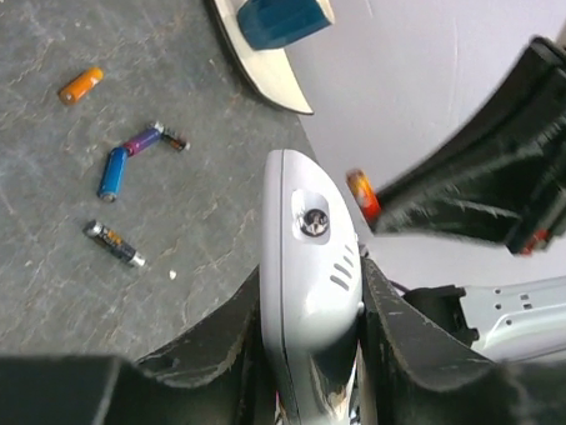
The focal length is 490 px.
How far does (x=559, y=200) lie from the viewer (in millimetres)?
235

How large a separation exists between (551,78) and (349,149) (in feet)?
1.895

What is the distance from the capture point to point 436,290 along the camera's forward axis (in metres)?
0.506

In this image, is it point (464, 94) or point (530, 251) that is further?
point (464, 94)

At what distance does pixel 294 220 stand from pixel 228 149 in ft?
1.383

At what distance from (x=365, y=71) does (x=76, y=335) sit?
619mm

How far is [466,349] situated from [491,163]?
17.6 centimetres

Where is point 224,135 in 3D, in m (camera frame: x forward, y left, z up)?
(0.515, 0.060, 0.080)

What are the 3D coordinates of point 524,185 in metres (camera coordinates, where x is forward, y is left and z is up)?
(0.244, -0.125, 0.014)

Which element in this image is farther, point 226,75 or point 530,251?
point 226,75

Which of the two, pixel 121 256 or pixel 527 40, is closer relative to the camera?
pixel 121 256

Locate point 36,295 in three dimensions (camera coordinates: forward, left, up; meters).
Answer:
(0.257, 0.124, -0.042)

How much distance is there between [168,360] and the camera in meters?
0.078

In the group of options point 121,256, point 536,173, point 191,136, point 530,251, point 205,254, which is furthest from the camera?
point 191,136

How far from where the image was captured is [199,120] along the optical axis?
0.478 meters

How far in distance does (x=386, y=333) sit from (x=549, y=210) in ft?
0.633

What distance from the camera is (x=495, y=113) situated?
0.798ft

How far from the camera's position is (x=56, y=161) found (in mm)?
302

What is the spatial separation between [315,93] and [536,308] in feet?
1.554

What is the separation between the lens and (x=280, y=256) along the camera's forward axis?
0.322ft

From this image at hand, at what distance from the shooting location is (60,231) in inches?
11.21

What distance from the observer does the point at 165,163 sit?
1.320 feet

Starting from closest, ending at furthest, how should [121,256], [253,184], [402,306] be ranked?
1. [402,306]
2. [121,256]
3. [253,184]
